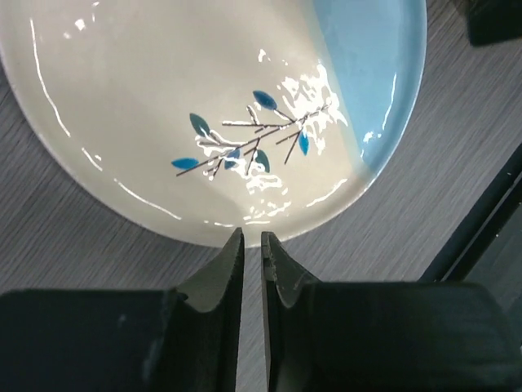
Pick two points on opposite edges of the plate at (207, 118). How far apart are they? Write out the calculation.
True span ≈ 19.3 cm
Edges: (30, 123), (406, 123)
Apparent span = 406 − 30 = 376 px
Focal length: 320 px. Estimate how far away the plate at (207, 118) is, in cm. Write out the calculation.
Distance from the camera = focal length × true span ÷ apparent span = 320 × 19.3 ÷ 376 = 16.4 cm
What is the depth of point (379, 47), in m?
0.179
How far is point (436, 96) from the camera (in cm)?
20.9
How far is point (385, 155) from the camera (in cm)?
19.0
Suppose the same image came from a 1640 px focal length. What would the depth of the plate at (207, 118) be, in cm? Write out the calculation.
Distance from the camera = focal length × true span ÷ apparent span = 1640 × 19.3 ÷ 376 = 84.2 cm
